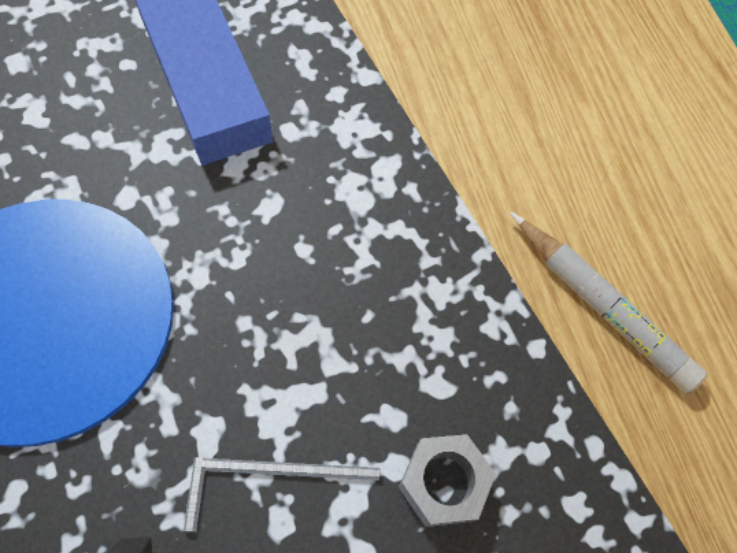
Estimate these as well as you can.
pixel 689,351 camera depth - 10.4 inches
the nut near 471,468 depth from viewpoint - 9.0 inches
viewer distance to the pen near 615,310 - 10.1 inches
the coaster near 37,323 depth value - 9.8 inches
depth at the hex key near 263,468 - 9.2 inches
